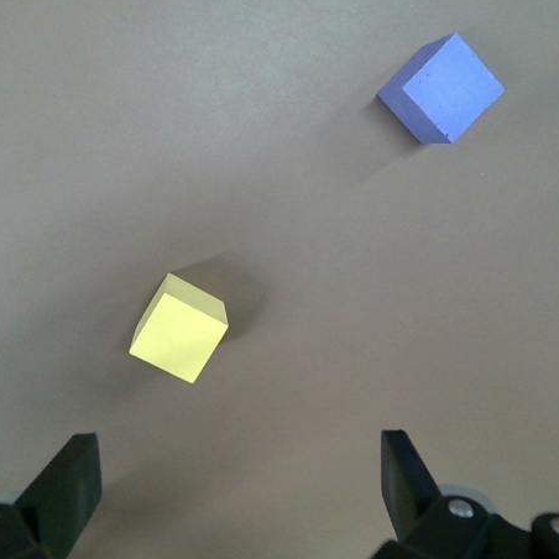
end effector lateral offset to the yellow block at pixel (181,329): Left by 6.2 centimetres.
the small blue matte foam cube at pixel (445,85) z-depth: 36.8 centimetres.
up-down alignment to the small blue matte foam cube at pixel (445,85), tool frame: Up by 17.2 centimetres.
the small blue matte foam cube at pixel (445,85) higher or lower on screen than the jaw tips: Higher.
